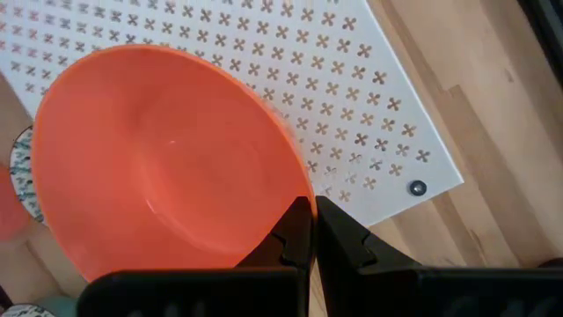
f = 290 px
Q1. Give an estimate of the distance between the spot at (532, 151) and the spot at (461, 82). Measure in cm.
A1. around 9.5 cm

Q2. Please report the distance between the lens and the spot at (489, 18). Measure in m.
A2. around 0.254 m

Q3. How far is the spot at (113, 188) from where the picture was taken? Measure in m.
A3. around 0.142 m

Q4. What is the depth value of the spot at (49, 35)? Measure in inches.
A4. around 6.9 in

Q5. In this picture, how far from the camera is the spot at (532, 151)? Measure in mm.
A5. around 268 mm

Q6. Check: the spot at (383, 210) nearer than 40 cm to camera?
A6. yep

